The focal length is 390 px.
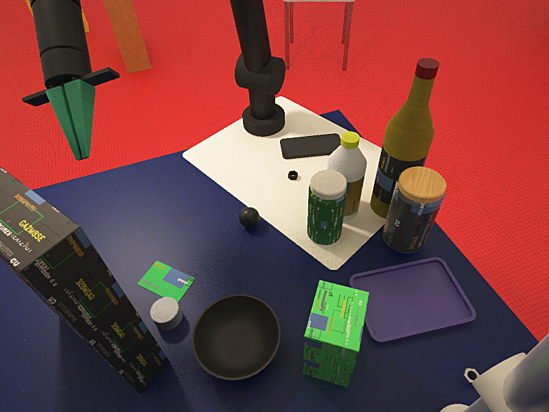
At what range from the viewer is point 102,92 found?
251.3cm

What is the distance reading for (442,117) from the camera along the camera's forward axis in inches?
86.27

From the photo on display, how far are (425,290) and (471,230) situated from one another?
1179 mm

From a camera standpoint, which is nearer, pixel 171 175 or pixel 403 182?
pixel 403 182

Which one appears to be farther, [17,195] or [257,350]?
[257,350]

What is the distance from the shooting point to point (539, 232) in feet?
5.368

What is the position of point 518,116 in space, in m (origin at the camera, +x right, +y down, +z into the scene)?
(1.371, -0.503, 2.172)

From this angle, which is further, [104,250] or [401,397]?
[104,250]

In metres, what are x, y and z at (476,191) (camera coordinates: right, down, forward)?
(0.945, -0.069, 1.807)

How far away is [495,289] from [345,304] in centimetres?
124.8

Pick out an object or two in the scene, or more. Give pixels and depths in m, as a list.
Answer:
- nut [469, 371]: 0.550 m
- box [334, 332]: 0.466 m
- ball [249, 217]: 0.720 m

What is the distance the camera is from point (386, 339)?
0.581 metres

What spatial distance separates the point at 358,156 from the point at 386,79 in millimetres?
2047

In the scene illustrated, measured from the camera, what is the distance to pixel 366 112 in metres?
2.254

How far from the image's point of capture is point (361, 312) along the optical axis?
48.1 centimetres

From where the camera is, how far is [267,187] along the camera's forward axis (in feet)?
2.681

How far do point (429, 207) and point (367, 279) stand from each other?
161 millimetres

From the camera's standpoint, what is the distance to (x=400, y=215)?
0.631m
